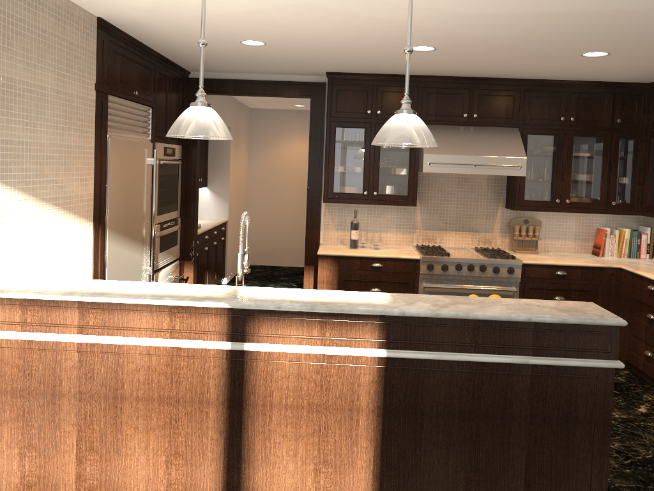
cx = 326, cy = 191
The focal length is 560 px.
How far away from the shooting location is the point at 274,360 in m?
2.48

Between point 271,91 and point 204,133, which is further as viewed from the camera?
point 271,91

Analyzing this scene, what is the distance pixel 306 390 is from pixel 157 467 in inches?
29.9

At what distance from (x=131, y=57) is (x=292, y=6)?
161cm

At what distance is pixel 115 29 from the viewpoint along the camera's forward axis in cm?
387

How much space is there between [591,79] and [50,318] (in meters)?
4.86

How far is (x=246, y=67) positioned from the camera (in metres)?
5.31

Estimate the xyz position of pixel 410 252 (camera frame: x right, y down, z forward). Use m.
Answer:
(0.80, 0.57, 5.36)

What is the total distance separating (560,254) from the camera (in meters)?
5.62

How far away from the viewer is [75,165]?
11.1 feet

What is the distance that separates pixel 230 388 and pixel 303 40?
252 centimetres

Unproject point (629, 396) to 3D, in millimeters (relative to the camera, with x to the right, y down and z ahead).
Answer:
(2350, 1588, 4381)

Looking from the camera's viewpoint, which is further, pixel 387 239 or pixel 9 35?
pixel 387 239

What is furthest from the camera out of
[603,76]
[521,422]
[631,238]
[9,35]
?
[631,238]

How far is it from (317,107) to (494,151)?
5.88 feet

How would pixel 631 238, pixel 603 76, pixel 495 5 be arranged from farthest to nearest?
pixel 631 238 → pixel 603 76 → pixel 495 5

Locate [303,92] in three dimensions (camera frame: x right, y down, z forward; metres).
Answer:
(-0.24, -1.01, 5.71)

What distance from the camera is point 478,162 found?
5.10 meters

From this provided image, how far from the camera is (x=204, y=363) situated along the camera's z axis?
250cm

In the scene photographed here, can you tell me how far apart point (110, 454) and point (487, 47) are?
343 centimetres

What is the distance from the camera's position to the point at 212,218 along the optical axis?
780 centimetres

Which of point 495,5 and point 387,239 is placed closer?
point 495,5

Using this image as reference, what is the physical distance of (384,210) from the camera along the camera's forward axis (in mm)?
5745
